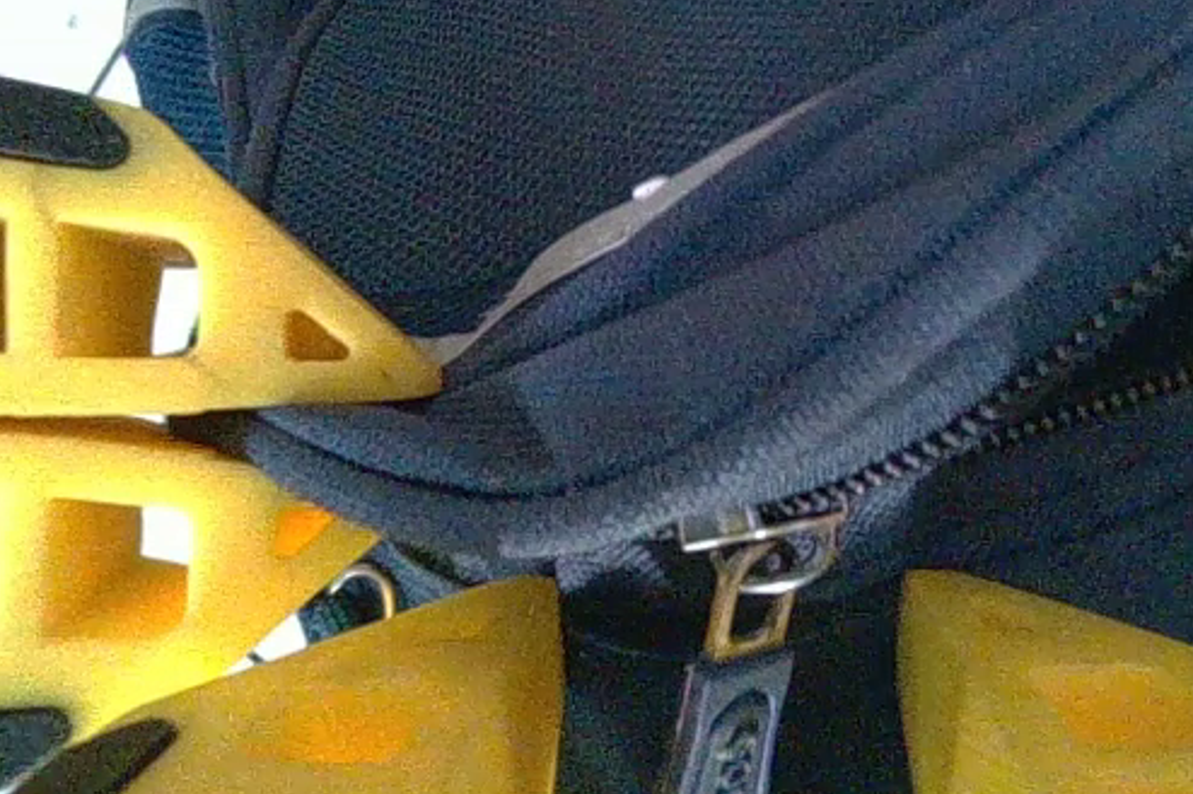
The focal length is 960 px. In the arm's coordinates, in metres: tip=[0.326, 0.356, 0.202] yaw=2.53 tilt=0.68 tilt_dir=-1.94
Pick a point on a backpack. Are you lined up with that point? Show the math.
Backpack: at (1039, 271)
Where the gripper would land if lowered vertically: (730, 622)
Offset right in the picture ≈ 0.029 m
Offset up in the picture ≈ 0.029 m
Picture right, in the arm's axes = (cos(yaw), sin(yaw)) = (cos(2.53), sin(2.53)) = (-0.819, 0.574)
Picture up, in the arm's axes = (-sin(yaw), cos(yaw)) = (-0.574, -0.819)
Move = offset right · picture right + offset up · picture up = 0.029 · (-0.819, 0.574) + 0.029 · (-0.574, -0.819) = (-0.040, -0.007) m
Target = tip + move = (0.326, 0.356) + (-0.040, -0.007) = (0.286, 0.349) m
Distance to move = √((-0.040)² + (-0.007)²) = 0.041 m
Lined up (within 0.02 m)? 0.041 ≥ 0.02, so no
